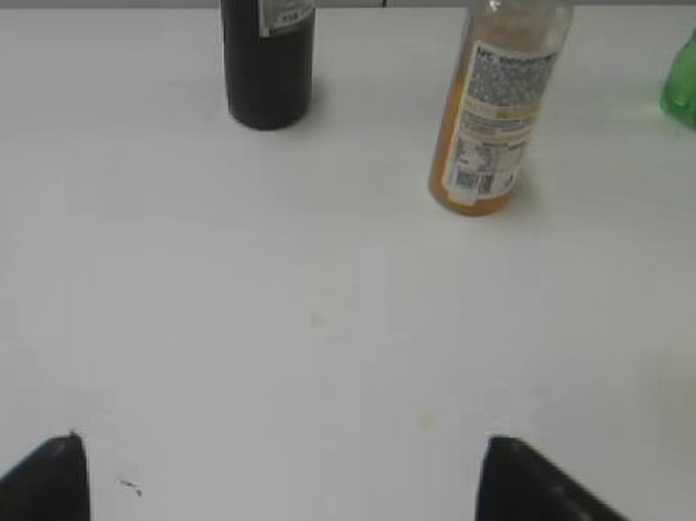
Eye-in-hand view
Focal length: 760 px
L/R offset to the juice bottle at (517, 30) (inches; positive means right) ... 4.6
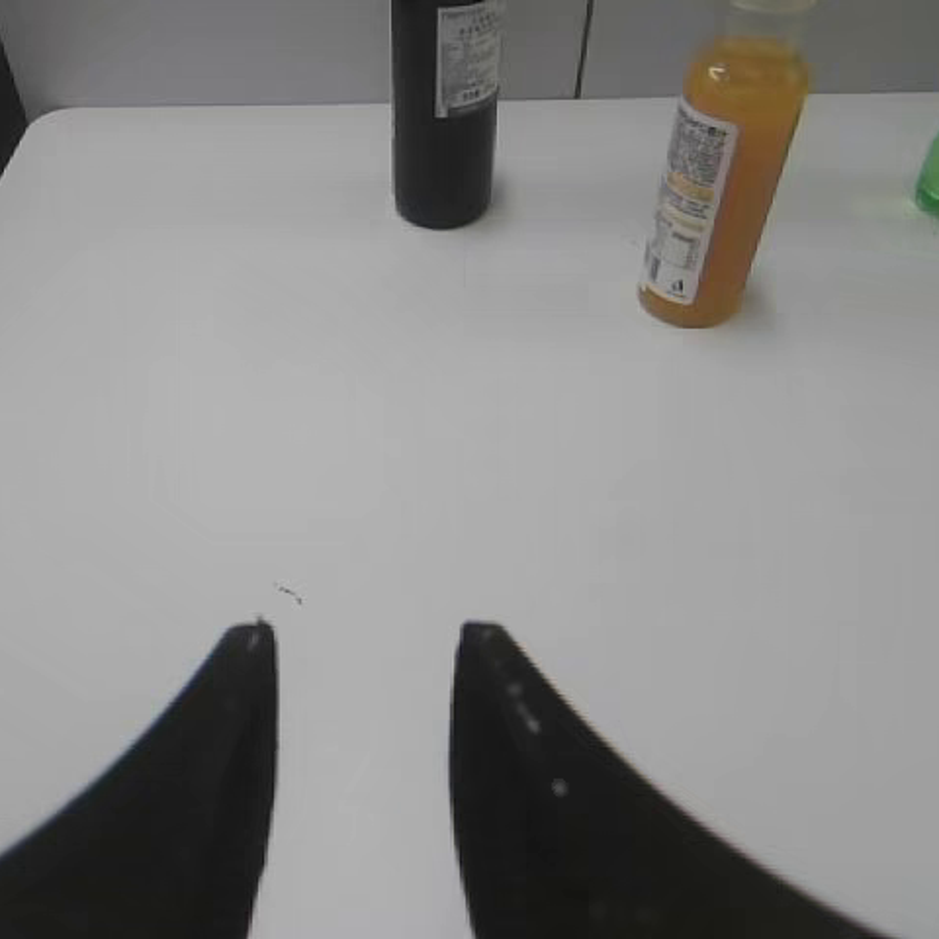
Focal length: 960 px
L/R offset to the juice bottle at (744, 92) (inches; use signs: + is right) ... 6.5
